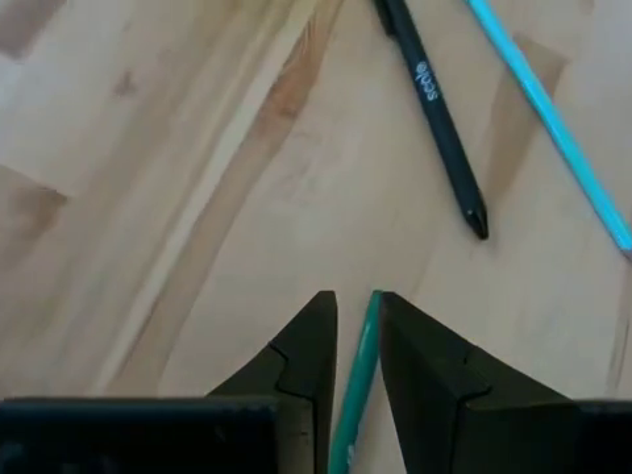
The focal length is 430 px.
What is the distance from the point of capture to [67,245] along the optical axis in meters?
0.15

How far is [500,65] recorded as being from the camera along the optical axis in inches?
8.26

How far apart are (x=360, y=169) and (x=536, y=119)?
97 millimetres

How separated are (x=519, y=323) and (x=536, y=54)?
140mm

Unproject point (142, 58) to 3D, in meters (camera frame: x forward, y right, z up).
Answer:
(0.174, -0.070, 0.073)

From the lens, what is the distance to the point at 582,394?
16.9 centimetres

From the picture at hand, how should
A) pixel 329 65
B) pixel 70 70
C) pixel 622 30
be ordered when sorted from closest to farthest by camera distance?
pixel 70 70 < pixel 329 65 < pixel 622 30

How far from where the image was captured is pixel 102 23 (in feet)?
0.57

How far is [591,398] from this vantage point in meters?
0.17

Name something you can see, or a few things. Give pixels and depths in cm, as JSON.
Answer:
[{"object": "black pen", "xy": [439, 112], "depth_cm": 18.4}, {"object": "green pen", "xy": [354, 382], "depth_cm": 15.4}]

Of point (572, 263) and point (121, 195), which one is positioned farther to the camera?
point (572, 263)

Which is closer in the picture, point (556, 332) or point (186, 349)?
point (186, 349)

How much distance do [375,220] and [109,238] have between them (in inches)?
3.95

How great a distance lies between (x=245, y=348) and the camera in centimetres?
15.1

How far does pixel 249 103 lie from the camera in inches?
7.00

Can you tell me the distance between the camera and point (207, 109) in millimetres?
174

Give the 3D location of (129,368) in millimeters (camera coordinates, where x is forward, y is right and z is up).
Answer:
(142, -62, -44)

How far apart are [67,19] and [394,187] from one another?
150mm
